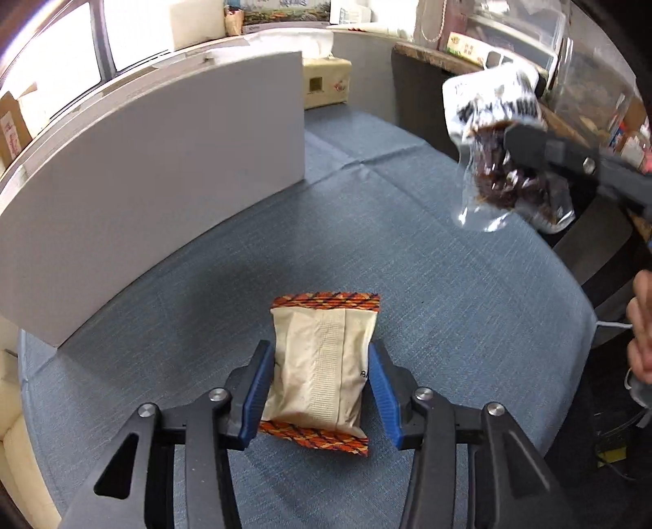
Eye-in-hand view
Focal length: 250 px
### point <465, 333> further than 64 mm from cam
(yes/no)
yes

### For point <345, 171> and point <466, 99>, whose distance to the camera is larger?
point <345, 171>

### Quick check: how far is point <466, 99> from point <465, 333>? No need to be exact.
141 mm

